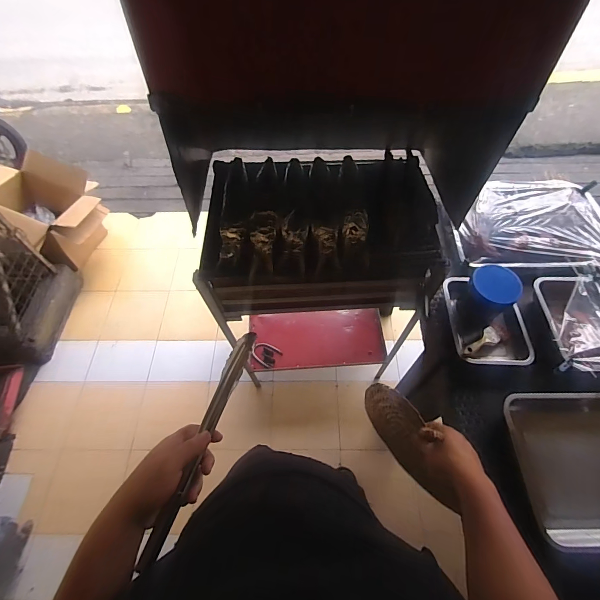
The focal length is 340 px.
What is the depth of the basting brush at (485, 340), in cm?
87.9
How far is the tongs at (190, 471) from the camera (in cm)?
49.5
